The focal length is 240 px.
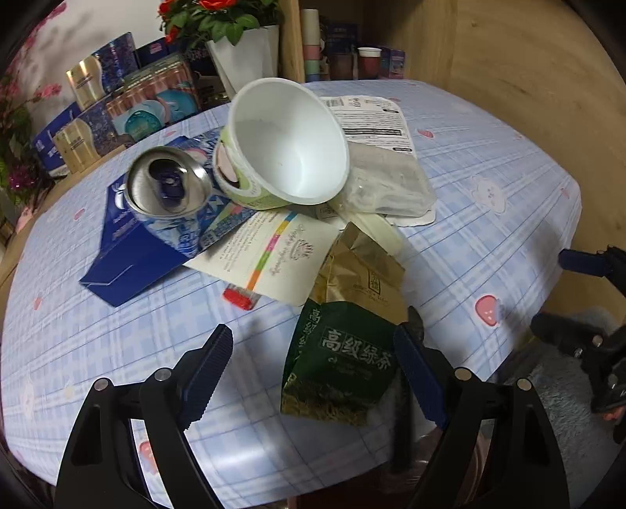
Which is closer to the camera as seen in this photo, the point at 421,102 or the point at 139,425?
the point at 139,425

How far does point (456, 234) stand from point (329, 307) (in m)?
0.140

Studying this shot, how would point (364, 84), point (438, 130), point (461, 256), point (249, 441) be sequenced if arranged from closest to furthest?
point (249, 441), point (461, 256), point (438, 130), point (364, 84)

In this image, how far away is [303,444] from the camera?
0.341 ft

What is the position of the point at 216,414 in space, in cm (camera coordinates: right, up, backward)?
(-5.6, -9.1, -11.3)

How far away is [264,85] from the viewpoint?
0.364ft

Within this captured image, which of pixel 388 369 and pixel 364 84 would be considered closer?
pixel 388 369

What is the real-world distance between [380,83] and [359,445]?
0.677m

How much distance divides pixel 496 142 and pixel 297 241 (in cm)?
42.3

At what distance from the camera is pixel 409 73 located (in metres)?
0.566

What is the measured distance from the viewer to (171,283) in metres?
0.167

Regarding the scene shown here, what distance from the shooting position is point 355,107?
222 millimetres

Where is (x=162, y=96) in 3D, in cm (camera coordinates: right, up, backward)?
(-30.9, 34.0, -34.0)

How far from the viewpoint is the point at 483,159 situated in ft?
0.839

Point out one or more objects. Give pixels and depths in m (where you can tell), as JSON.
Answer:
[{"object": "blue box", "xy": [128, 251], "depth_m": 0.133}, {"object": "white paper bowl", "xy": [290, 156]}, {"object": "blue checked table", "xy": [489, 164], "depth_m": 0.249}, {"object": "open can", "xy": [168, 184], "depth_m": 0.117}, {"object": "green tea packet", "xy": [340, 363], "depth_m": 0.104}, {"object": "leaflet", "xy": [274, 251], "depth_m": 0.148}]

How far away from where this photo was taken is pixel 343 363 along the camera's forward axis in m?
0.105

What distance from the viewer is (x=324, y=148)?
0.501ft

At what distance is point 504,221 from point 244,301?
0.253 meters
